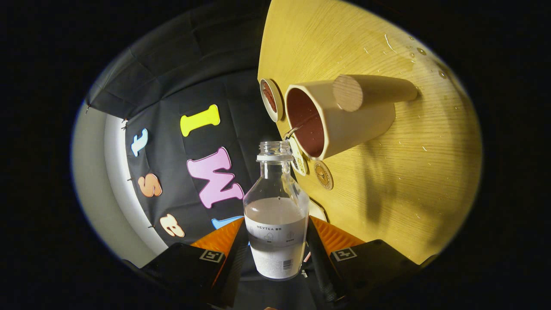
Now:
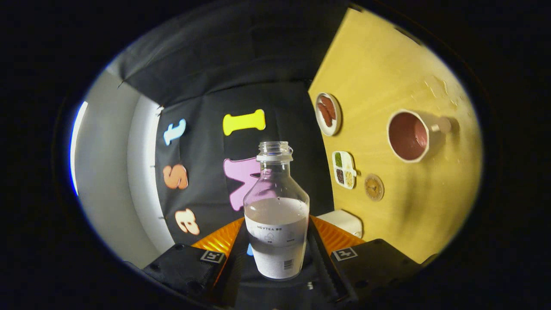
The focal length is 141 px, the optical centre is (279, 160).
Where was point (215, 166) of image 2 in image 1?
[181, 169]
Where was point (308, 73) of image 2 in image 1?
[255, 60]
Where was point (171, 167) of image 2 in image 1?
[144, 177]
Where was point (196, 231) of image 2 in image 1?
[182, 234]
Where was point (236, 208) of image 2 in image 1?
[208, 206]
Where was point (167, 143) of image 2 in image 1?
[135, 154]
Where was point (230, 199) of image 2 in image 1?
[200, 198]
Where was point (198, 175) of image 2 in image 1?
[168, 179]
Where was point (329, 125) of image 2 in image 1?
[275, 109]
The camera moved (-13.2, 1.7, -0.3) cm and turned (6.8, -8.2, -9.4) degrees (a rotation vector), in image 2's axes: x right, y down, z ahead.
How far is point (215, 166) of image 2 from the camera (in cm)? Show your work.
Match in image 1: (181, 169)
Lens distortion: too large to triangulate
Estimated depth ≈ 82.2 cm
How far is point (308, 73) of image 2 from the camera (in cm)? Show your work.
Match in image 1: (255, 60)
Lens distortion: too large to triangulate
Estimated depth ≈ 85.4 cm
